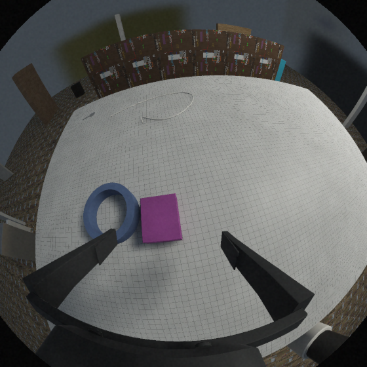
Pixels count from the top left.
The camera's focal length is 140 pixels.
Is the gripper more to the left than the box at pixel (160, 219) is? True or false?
false
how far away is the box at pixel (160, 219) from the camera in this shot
18.8 cm
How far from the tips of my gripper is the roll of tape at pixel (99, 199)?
16.8 cm
